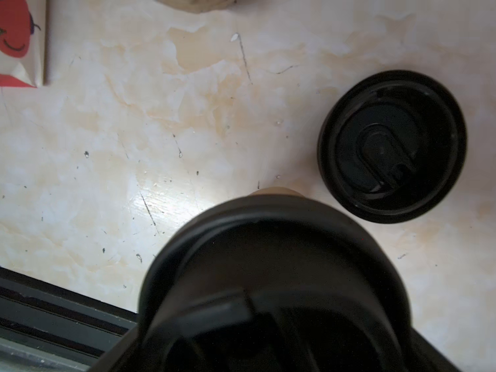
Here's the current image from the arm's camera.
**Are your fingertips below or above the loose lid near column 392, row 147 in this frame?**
below

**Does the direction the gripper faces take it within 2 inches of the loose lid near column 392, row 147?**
no

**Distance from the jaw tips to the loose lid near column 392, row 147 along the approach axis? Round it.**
4 inches

